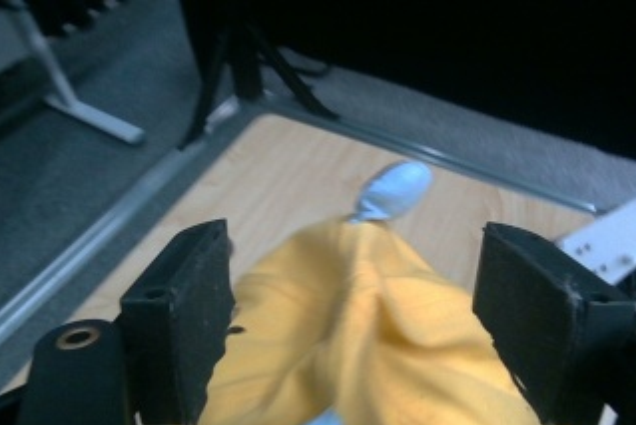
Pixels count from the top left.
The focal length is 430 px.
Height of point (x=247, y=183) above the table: 0.0 inches
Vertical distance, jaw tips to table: 12.4 inches
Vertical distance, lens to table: 16.2 inches
